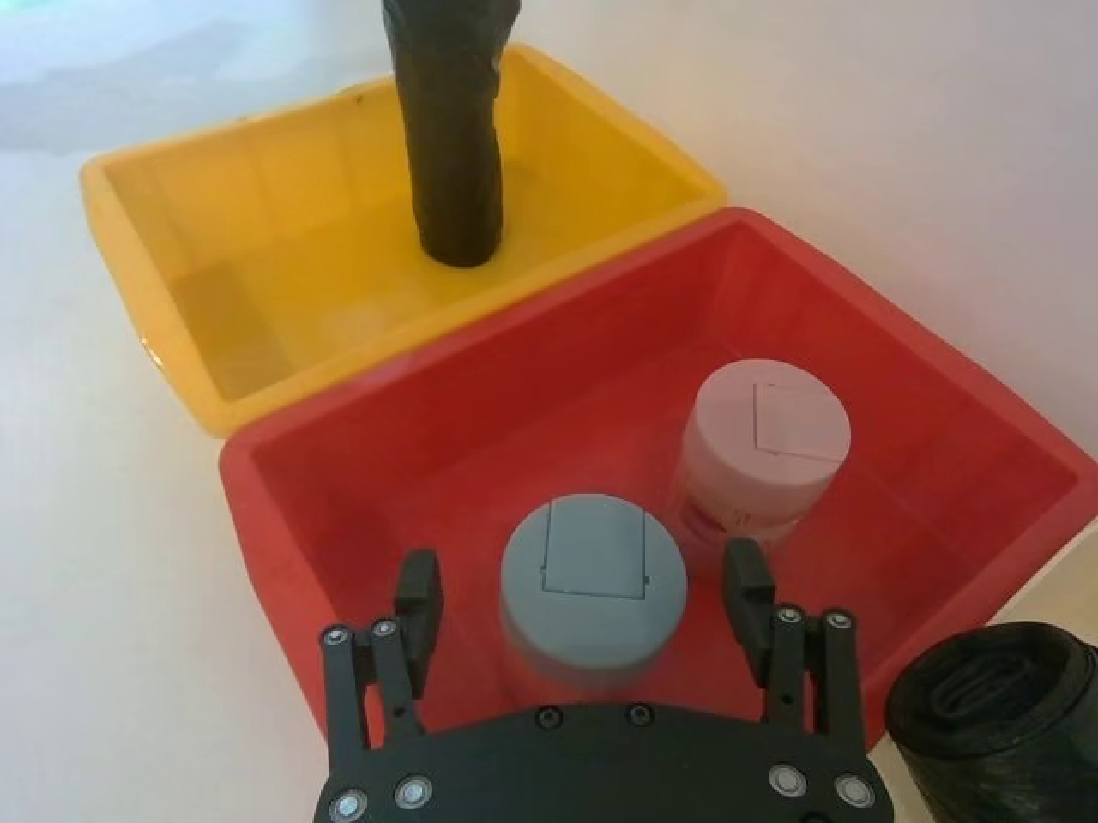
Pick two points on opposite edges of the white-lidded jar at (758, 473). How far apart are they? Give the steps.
Actual span ≈ 4.5 cm
Edges: (682, 446), (820, 495)
Span in the image = √((820 − 682)² + (495 − 446)²) = 146 px
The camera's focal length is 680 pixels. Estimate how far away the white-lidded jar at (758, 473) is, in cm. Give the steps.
Depth = focal length × actual span / span in the image = 680 × 4.5 / 146 = 21.0 cm
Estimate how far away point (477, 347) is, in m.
0.251
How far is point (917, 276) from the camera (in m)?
0.331
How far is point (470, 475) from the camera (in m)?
0.290
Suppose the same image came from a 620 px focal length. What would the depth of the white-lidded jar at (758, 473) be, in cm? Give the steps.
Depth = focal length × actual span / span in the image = 620 × 4.5 / 146 = 19.1 cm
